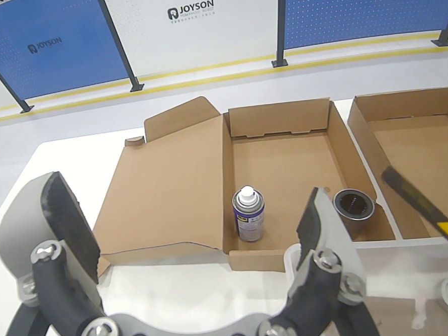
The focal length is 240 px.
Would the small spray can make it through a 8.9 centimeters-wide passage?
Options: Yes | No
Yes
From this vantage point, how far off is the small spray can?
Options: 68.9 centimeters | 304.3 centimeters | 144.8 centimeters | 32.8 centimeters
32.8 centimeters
